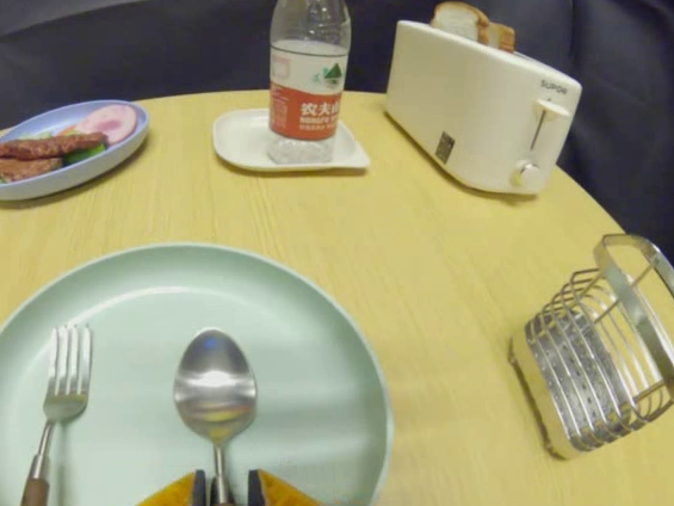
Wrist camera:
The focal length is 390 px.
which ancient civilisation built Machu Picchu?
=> Machu Picchu was built by the Inca.
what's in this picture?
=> A gripper is over a spoon on a plate that also holds a fork, with a toaster, a water bottle, a wire basket and a dish of food around it.
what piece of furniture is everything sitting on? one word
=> Table
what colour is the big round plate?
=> pale mint green
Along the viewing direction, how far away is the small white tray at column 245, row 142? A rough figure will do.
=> 15 in
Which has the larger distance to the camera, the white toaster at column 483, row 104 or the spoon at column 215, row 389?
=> The white toaster
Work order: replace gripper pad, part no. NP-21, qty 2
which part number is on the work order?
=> The part number is NP-21.
